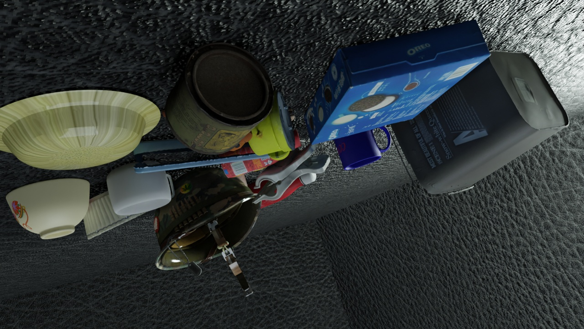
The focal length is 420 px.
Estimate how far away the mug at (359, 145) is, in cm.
85.0
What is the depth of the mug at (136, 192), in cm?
70.0
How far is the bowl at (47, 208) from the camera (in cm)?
66.5
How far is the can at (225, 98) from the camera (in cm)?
42.2
